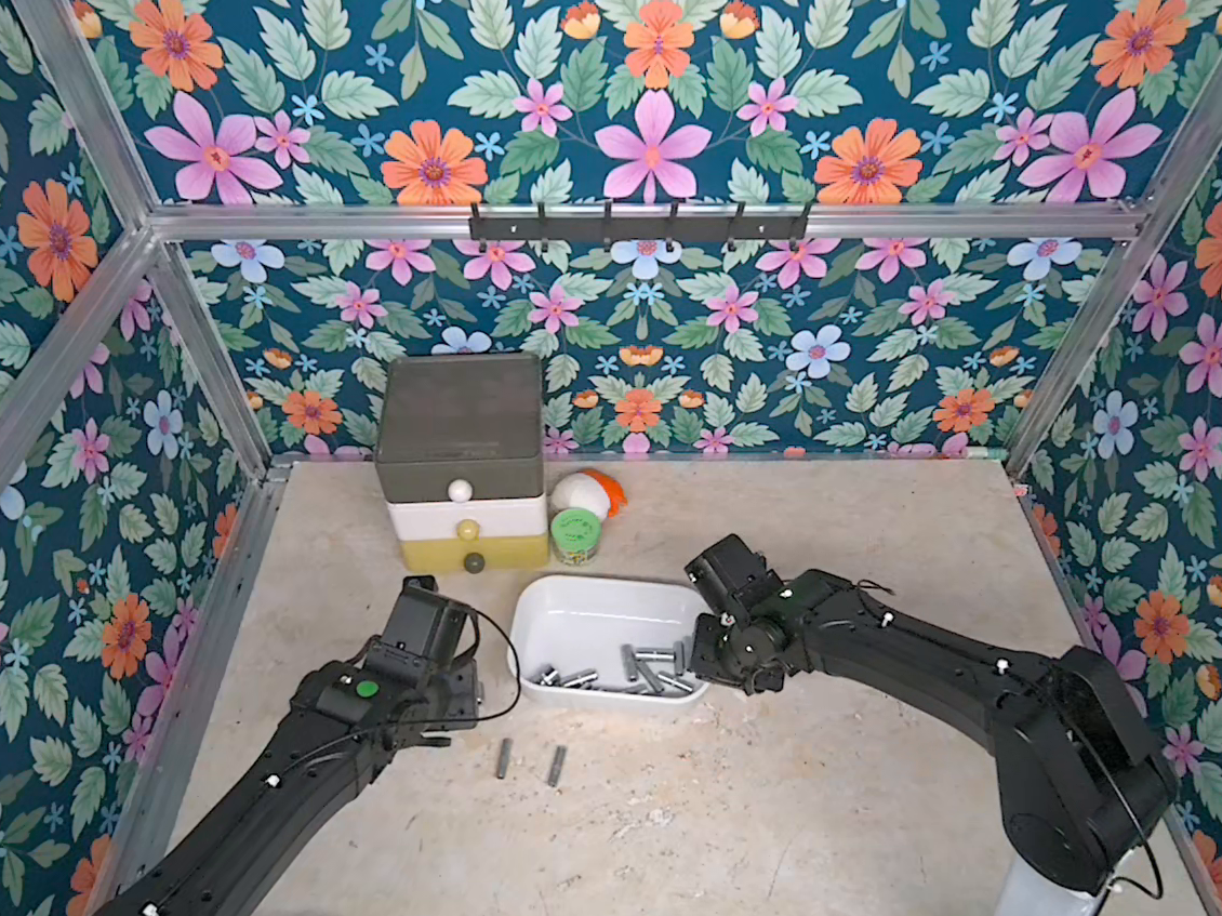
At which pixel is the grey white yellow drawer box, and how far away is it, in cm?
(461, 455), 94.2 cm
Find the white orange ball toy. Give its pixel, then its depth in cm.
(590, 490), 112.7 cm
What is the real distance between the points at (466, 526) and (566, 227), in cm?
38.2
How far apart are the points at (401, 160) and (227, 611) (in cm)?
62.4
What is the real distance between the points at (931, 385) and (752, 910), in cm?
77.5
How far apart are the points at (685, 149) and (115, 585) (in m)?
0.830
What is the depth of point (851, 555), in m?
1.111
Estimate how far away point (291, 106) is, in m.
0.856
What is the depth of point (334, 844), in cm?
87.0
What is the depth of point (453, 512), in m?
0.996
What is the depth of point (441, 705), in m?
0.703
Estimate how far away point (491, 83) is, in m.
0.840
